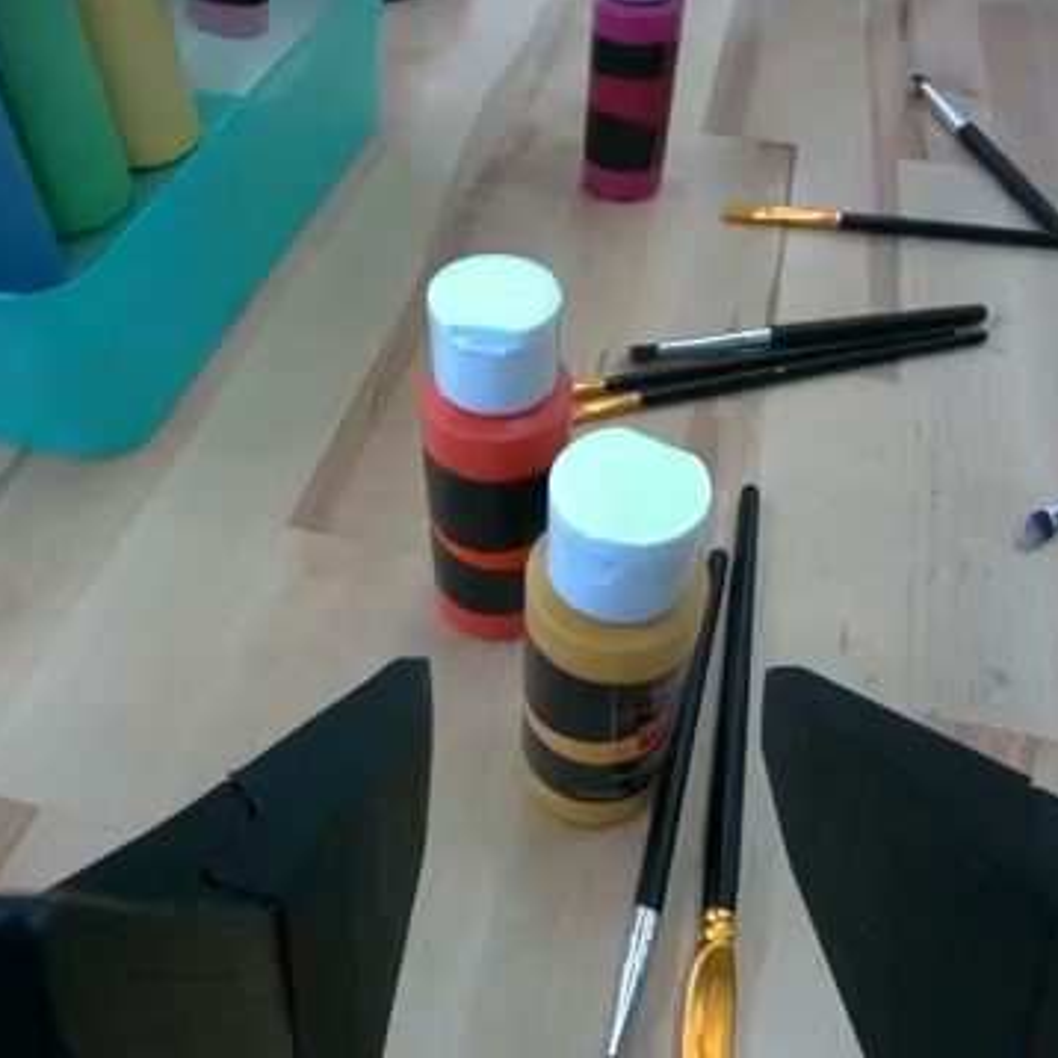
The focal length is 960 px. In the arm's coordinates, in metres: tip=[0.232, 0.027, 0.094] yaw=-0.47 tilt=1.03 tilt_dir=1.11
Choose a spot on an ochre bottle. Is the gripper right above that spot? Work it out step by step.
Ochre bottle: pixel (613, 583)
Spot straight below the gripper: (568, 984)
Gap right in the picture ≈ 0.006 m
Gap up in the picture ≈ 0.041 m
Picture right, in the arm's axes = (cos(yaw), sin(yaw)) = (cos(-0.47), sin(-0.47)) = (0.892, -0.453)
Picture up, in the arm's axes = (-sin(yaw), cos(yaw)) = (0.453, 0.892)
Move = gap right * picture right + gap up * picture up = 0.006 * (0.892, -0.453) + 0.041 * (0.453, 0.892) = (0.024, 0.034) m
New position = tip + move = (0.232, 0.027) + (0.024, 0.034) = (0.256, 0.061) m
Length of the move = sqrt(0.024^2 + 0.034^2) = 0.042 m
Lined up (within 0.02 m)? 0.042 >= 0.02, so no
